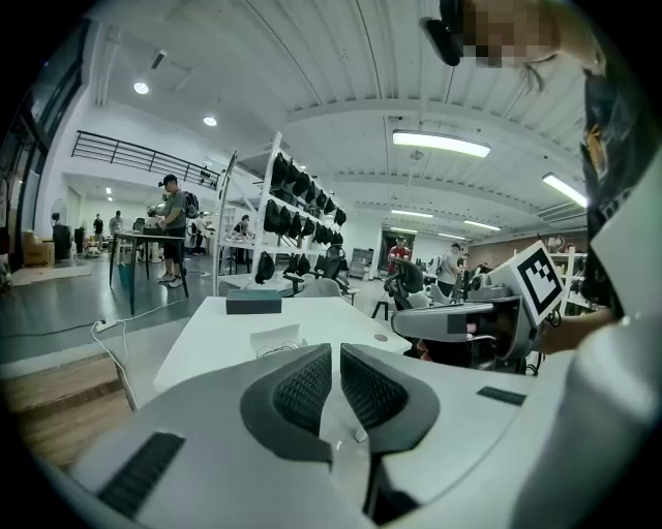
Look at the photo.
The z-distance from the camera to the white open tray at (276,339) is 49cm.
The estimated depth of the point at (332,411) from the camera is 32cm.
Given the point at (387,361) and the point at (404,320), the farther one from the lens is the point at (404,320).
